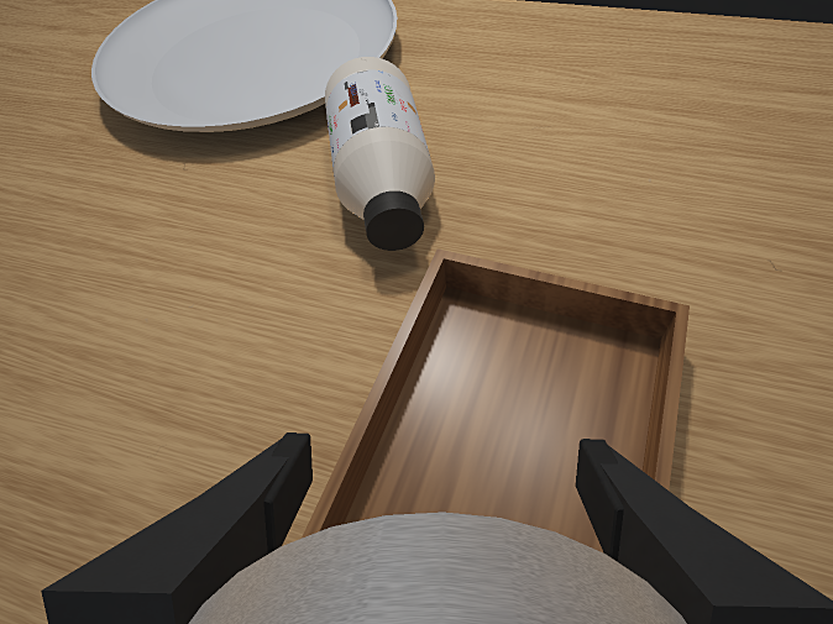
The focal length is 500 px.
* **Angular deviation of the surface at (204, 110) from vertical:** 90 degrees
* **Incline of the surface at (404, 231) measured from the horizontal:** 90 degrees
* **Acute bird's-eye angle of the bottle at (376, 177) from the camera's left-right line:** 80 degrees
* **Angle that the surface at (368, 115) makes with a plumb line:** 86 degrees
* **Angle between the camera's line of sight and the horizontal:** 55 degrees
